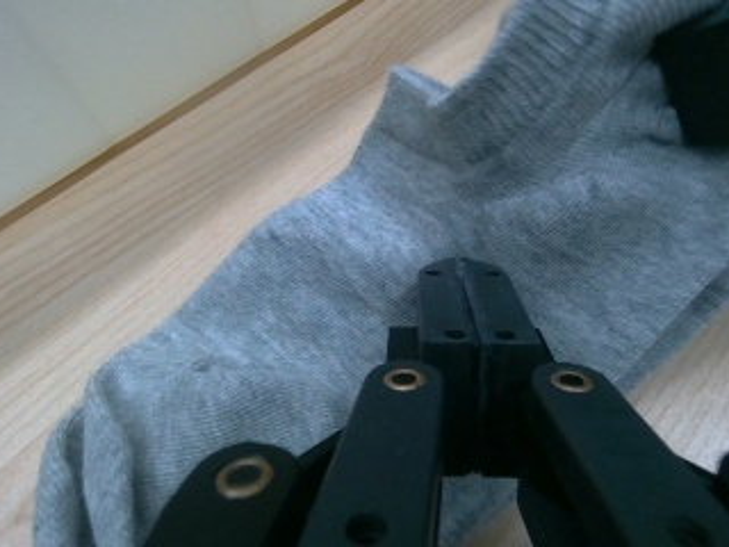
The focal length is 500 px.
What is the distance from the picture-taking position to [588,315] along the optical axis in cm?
9.3

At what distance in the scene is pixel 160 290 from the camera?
13.1 cm

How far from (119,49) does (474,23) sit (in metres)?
0.116

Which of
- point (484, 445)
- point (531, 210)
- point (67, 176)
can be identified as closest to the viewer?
point (484, 445)

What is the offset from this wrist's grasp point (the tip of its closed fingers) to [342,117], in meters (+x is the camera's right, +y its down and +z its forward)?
(-0.027, -0.057, 0.045)

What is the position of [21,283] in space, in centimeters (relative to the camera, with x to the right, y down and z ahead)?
(-9.0, 0.3, 13.8)

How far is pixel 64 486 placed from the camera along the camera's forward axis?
9.5 cm

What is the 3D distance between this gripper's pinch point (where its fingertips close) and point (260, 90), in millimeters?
105

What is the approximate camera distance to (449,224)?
0.106 meters

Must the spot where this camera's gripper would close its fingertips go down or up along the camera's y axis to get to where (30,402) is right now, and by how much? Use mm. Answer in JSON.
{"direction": "down", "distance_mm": 22}

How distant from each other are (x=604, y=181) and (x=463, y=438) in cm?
5.7

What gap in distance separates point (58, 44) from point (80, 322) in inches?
2.70

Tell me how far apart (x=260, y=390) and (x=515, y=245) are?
0.192 ft

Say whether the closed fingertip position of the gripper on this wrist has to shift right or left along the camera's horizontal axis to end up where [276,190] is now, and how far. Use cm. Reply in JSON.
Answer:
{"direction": "left", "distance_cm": 4.5}

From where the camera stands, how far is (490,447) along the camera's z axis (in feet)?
0.234

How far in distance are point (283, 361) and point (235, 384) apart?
0.010 m

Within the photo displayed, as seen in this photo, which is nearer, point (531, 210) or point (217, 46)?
point (531, 210)

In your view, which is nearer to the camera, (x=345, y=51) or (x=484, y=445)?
(x=484, y=445)

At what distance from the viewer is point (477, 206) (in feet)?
0.337

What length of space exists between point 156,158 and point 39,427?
3.20 inches

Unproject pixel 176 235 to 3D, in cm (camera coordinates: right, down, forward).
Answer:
(-5.1, -1.0, 14.0)

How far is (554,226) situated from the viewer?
0.095 meters

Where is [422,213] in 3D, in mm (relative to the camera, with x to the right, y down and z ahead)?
(13, -13, 109)

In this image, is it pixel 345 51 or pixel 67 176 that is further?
pixel 345 51

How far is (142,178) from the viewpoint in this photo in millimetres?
153

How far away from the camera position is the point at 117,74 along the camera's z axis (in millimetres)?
142

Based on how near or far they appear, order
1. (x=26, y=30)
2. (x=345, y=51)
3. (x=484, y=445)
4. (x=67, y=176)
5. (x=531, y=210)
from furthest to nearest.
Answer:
(x=345, y=51)
(x=67, y=176)
(x=26, y=30)
(x=531, y=210)
(x=484, y=445)
